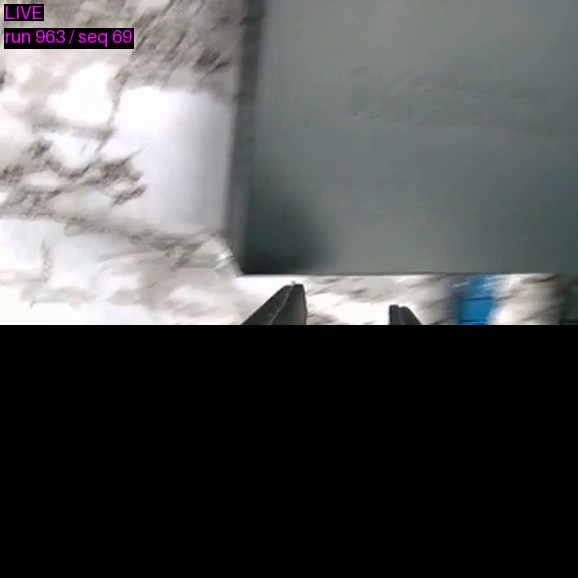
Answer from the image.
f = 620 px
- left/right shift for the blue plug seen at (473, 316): 4.4 cm to the right
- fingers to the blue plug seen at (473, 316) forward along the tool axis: 3.4 cm
